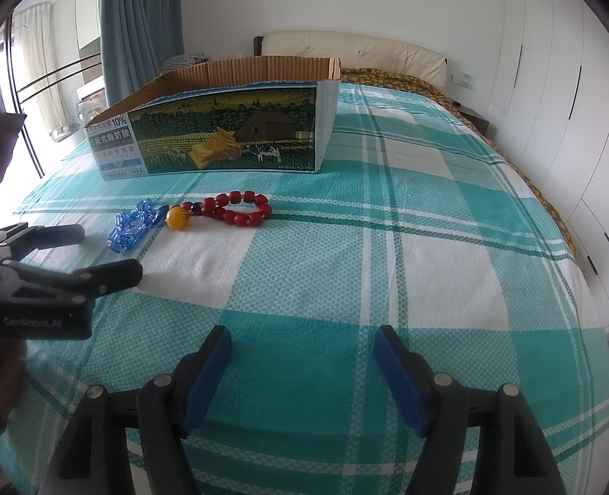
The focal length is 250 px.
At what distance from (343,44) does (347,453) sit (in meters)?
2.41

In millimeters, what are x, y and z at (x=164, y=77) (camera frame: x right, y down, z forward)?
(-230, -287, 304)

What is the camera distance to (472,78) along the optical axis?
1.70 m

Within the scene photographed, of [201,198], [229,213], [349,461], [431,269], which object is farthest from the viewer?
[201,198]

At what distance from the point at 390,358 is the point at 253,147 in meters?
0.20

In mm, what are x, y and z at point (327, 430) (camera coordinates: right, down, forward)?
(10, 78, 87)

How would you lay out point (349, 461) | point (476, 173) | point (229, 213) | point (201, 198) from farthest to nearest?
point (476, 173) > point (201, 198) > point (229, 213) > point (349, 461)

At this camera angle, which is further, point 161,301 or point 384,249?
point 384,249

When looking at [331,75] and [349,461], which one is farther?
[331,75]

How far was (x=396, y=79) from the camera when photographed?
1.66 m

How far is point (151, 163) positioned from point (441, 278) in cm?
28.6

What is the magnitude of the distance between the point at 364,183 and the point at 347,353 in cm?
15.1

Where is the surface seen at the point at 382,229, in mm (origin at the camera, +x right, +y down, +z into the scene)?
(55, -13, 174)

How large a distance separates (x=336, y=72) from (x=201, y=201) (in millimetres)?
210

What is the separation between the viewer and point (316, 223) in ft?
0.58

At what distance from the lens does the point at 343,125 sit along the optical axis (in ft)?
1.04

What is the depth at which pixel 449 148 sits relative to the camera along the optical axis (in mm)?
292

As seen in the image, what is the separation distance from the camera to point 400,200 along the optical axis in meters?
0.20

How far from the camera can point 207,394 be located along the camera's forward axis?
0.243ft

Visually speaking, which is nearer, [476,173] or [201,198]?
[201,198]

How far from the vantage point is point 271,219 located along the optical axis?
0.591 ft

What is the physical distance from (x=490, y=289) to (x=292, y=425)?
0.15m

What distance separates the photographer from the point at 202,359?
0.266 ft
